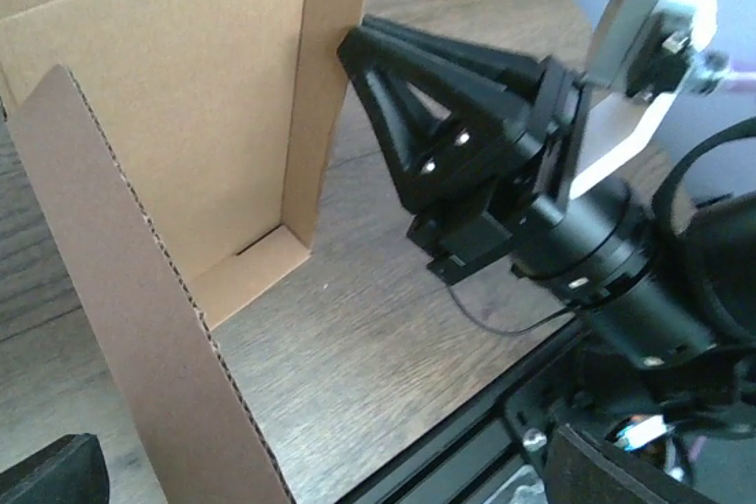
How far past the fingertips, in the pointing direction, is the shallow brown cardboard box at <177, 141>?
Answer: About 155 mm.
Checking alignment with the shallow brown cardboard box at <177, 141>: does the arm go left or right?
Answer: That's left.
